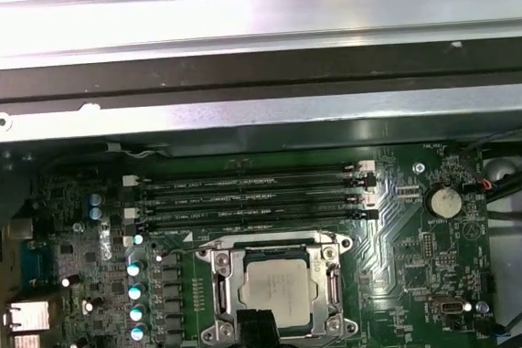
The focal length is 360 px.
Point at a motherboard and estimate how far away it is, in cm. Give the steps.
Location: (360, 243)
Opposite edges: (23, 270), (489, 270)
Span in pixels = 489 - 23 = 466 px
Real span ~ 30.4 cm
Depth = focal length * real span / span in pixels = 360 * 30.4 / 466 = 23.5 cm
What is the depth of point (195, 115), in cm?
9.2
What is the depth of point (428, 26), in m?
0.268
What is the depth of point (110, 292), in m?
0.239
